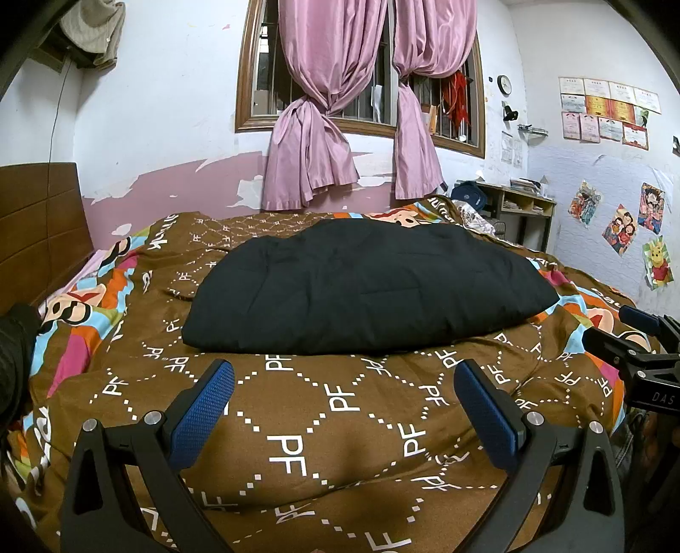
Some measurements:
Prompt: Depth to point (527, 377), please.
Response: 26.1 centimetres.

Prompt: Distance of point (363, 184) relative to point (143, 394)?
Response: 139.0 centimetres.

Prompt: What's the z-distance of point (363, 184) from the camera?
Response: 135.2 centimetres.

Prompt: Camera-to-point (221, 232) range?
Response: 79.6 centimetres.

